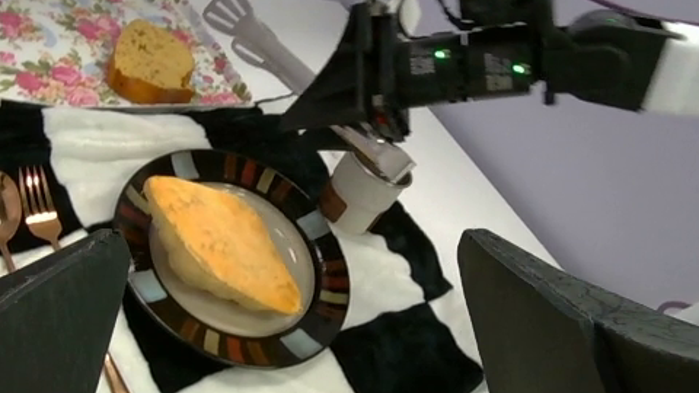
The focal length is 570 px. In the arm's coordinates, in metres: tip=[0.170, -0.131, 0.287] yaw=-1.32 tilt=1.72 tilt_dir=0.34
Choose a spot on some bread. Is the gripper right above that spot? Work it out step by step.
Bread: pixel (219, 246)
Going straight down, the gripper lands: below the picture
Offset right in the picture ≈ 0.051 m
Offset up in the picture ≈ 0.196 m
Picture right, in the arm's axes = (cos(yaw), sin(yaw)) = (cos(-1.32), sin(-1.32)) = (0.248, -0.969)
Picture up, in the arm's axes = (-sin(yaw), cos(yaw)) = (0.969, 0.248)
Move = offset right × picture right + offset up × picture up = 0.051 × (0.248, -0.969) + 0.196 × (0.969, 0.248) = (0.203, -0.001) m
Target = tip + move = (0.170, -0.131) + (0.203, -0.001) = (0.373, -0.132) m
Distance to move = √(0.203² + (-0.001)²) = 0.203 m
Lined up (within 0.02 m)? 0.203 ≥ 0.02, so no
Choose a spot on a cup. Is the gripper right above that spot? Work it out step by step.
Cup: pixel (358, 192)
Going straight down, the gripper lands: below the picture
Offset right in the picture ≈ 0.185 m
Offset up in the picture ≈ 0.325 m
Picture right, in the arm's axes = (cos(yaw), sin(yaw)) = (cos(-1.32), sin(-1.32)) = (0.248, -0.969)
Picture up, in the arm's axes = (-sin(yaw), cos(yaw)) = (0.969, 0.248)
Move = offset right × picture right + offset up × picture up = 0.185 × (0.248, -0.969) + 0.325 × (0.969, 0.248) = (0.361, -0.099) m
Target = tip + move = (0.170, -0.131) + (0.361, -0.099) = (0.531, -0.230) m
Distance to move = √(0.361² + (-0.099)²) = 0.374 m
Lined up (within 0.02 m)? 0.374 ≥ 0.02, so no
